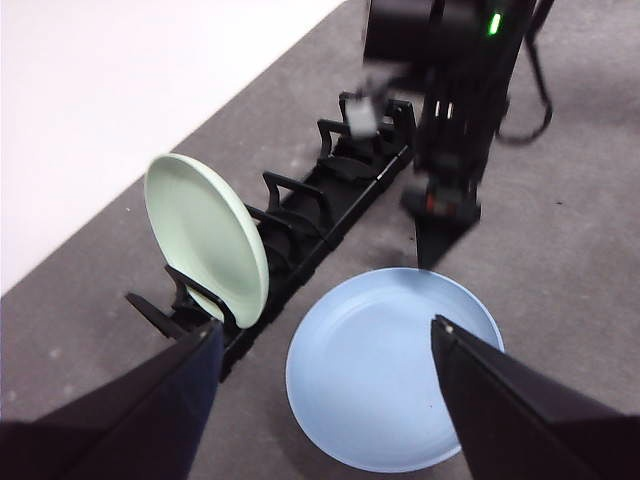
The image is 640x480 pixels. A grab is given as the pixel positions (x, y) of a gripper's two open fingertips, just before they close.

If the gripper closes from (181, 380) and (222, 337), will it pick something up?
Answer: No

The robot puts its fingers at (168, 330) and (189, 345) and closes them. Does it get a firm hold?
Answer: No

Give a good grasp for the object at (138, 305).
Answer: [[153, 340], [179, 314]]

